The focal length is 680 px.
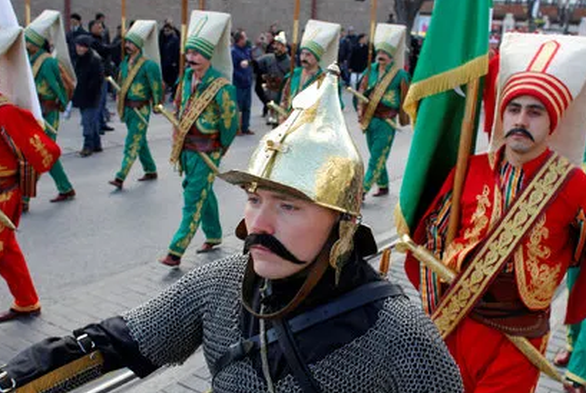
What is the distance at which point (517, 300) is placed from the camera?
3153 millimetres

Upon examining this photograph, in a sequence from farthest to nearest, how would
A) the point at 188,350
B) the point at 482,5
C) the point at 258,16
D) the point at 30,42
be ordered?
the point at 258,16, the point at 30,42, the point at 482,5, the point at 188,350

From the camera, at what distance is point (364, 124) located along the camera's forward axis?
10.5 m

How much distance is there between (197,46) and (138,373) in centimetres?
568

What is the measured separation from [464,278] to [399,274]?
443 cm

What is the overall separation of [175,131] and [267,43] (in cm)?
1628

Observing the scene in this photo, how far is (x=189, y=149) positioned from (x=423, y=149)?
4227 millimetres

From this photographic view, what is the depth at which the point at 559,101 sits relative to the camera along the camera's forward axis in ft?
10.2

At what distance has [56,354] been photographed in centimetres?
192

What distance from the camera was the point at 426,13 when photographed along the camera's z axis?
5347cm

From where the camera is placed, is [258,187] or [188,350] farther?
[188,350]

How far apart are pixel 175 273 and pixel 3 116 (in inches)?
97.1

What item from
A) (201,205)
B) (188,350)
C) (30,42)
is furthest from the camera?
(30,42)

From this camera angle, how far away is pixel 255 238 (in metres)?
1.82

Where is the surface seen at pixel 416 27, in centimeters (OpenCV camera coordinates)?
(849, -1158, 4764)

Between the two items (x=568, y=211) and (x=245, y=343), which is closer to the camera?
(x=245, y=343)

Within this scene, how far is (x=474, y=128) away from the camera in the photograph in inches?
128

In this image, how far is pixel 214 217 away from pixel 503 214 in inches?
192

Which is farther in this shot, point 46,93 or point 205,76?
point 46,93

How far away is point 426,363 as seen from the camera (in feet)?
5.81

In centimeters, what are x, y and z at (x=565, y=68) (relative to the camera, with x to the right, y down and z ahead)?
(125, -59, 317)

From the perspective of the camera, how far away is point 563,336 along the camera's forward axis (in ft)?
20.3

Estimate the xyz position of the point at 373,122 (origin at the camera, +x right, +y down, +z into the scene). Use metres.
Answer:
(1.24, -1.13, 10.60)
